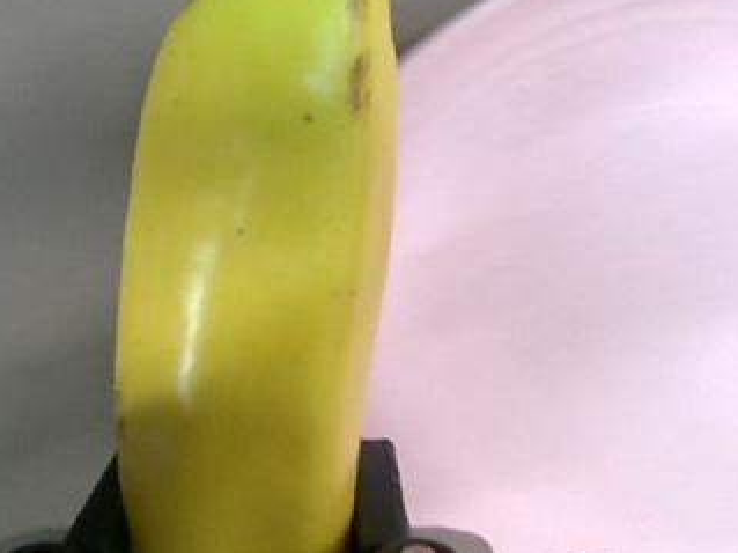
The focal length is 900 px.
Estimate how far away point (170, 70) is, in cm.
11.7
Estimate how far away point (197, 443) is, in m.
0.115
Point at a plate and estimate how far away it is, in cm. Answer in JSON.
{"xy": [716, 320], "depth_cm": 20.6}
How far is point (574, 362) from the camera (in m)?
0.210
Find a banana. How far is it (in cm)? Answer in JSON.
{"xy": [264, 163], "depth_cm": 11.0}
